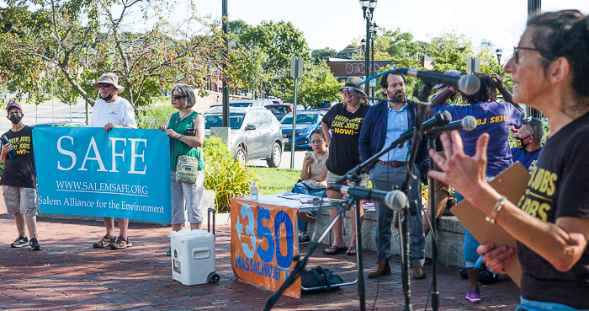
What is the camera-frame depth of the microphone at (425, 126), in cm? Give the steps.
Edge pixels: (395, 141), (451, 117)
Actual size across the view ≈ 26.2 cm
Size in the image = √((451 - 395)² + (141 - 117)²) = 61 px
Focal length ≈ 580 px
Distance from the camera = focal length × actual size / size in the image = 580 × 26.2 / 61 = 249.1 cm
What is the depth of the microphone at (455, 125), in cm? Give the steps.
Edge pixels: (425, 132), (476, 125)
Actual size across the view ≈ 21.5 cm
Size in the image = √((476 - 425)² + (132 - 125)²) = 51 px
Distance from the camera = focal length × actual size / size in the image = 580 × 21.5 / 51 = 244.5 cm
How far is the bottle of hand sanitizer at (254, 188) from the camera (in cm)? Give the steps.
Edge pixels: (254, 177), (253, 198)
Actual size across the view ≈ 21.0 cm
Size in the image = √((254 - 253)² + (198 - 177)²) = 21 px
Distance from the camera = focal length × actual size / size in the image = 580 × 21.0 / 21 = 580.0 cm
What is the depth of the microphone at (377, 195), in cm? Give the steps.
Edge pixels: (330, 189), (406, 195)
Actual size across the view ≈ 29.2 cm
Size in the image = √((406 - 330)² + (195 - 189)²) = 76 px
Distance from the camera = focal length × actual size / size in the image = 580 × 29.2 / 76 = 222.8 cm
